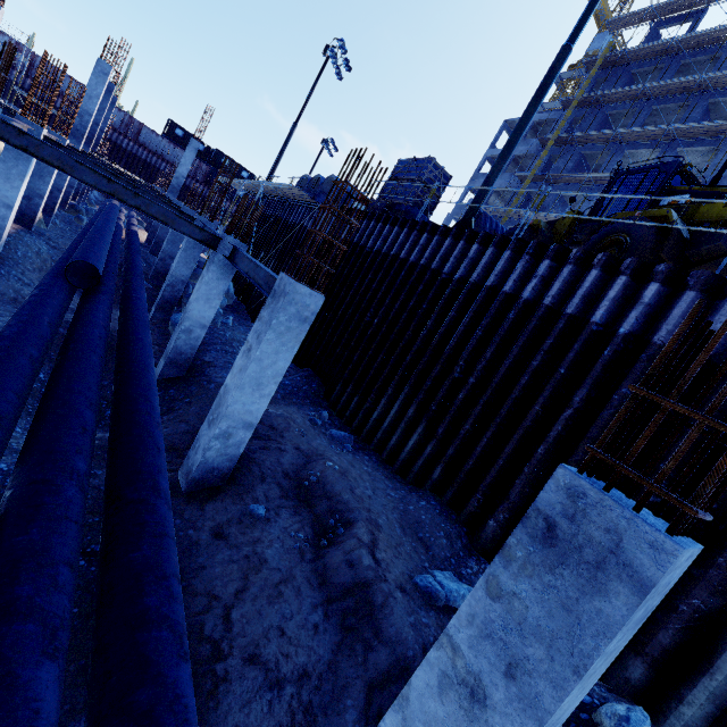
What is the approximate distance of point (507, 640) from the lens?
199 cm

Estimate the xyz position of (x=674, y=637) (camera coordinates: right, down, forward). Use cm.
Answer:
(391, 345, 457)

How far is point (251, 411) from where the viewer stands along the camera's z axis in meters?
6.02

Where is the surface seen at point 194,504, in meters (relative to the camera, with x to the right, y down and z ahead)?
(-2.68, 2.25, 5.78)

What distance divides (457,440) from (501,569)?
18.7 ft

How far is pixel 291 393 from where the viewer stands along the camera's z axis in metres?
11.2

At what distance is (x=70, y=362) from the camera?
573 cm

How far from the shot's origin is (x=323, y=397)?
11656 mm

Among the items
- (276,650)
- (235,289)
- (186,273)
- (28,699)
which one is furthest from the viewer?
(235,289)

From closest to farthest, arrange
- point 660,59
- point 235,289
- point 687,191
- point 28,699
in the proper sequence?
1. point 28,699
2. point 687,191
3. point 235,289
4. point 660,59

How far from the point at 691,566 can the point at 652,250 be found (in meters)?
6.39

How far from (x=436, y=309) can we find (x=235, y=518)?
6.50 m

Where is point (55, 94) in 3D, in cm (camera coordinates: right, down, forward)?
(-880, -766, 1037)

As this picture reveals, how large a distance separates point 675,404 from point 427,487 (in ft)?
21.4

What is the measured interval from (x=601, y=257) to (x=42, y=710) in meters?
8.75

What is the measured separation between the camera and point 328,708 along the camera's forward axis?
376cm

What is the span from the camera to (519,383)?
7062 millimetres

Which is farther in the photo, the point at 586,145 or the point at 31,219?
the point at 586,145

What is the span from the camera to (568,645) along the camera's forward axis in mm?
1790

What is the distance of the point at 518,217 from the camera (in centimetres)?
3734

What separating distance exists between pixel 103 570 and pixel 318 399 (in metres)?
8.12

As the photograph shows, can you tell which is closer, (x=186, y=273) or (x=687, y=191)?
(x=687, y=191)

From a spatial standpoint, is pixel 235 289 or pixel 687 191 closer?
pixel 687 191
